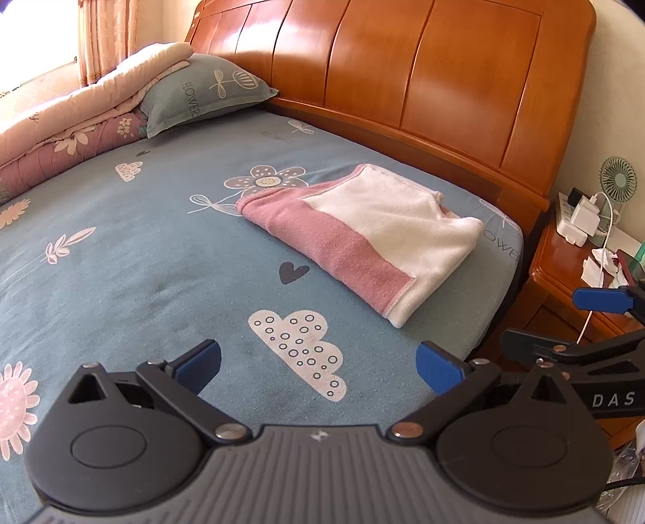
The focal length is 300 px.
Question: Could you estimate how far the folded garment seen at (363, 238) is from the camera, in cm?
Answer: Its depth is about 35.3 cm.

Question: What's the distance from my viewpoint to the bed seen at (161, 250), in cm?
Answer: It's about 38.9 cm away.

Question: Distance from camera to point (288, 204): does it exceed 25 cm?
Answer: Yep.

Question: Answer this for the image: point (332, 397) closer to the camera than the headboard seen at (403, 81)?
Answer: Yep.

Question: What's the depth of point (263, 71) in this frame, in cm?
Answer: It's about 86.7 cm away.

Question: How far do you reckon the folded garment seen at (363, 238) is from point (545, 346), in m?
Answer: Approximately 0.257 m.

